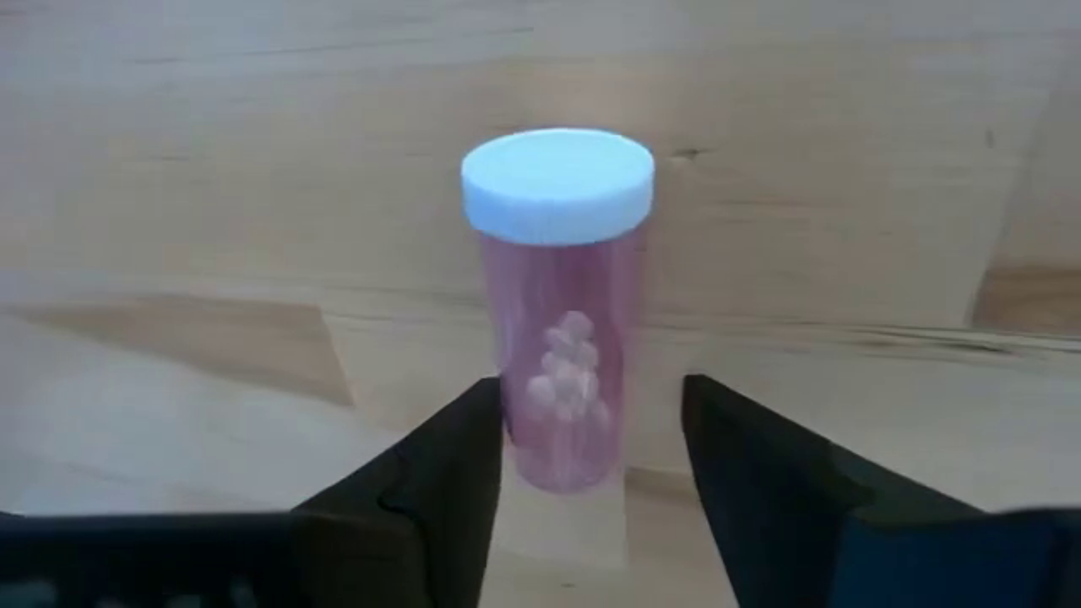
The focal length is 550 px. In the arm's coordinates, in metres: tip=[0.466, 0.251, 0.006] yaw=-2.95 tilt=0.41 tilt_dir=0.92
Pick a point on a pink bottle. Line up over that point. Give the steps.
Pink bottle: pixel (558, 313)
Where the gripper would land: (604, 398)
Gap right in the image ≈ -0.007 m
Gap up in the image ≈ 0.026 m
Image right, in the arm's axes = (cos(yaw), sin(yaw)) = (cos(-2.95), sin(-2.95)) = (-0.982, -0.190)
Image up, in the arm's axes = (-sin(yaw), cos(yaw)) = (0.190, -0.982)
Move = gap right × image right + gap up × image up = -0.007 × (-0.982, -0.190) + 0.026 × (0.190, -0.982) = (0.012, -0.024) m
Goal = tip + move = (0.466, 0.251) + (0.012, -0.024) = (0.478, 0.227) m
Distance to move = √(0.012² + (-0.024)²) = 0.027 m
Lined up before the move (within 0.02 m)? 0.027 ≥ 0.02, so no
